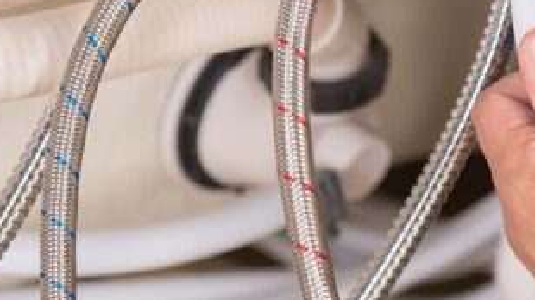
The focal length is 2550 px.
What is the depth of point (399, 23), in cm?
159.7
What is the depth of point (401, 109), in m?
1.633
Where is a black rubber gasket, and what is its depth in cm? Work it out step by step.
Pixel: (197, 118)
Edge pixels: (190, 180), (218, 54)
Span in pixels = √((218 − 190)² + (180 − 54)²) = 129 px
Actual span ≈ 7.5 cm
Depth = focal length × actual span / span in pixels = 2550 × 7.5 / 129 = 148.3 cm
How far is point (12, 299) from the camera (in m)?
1.497
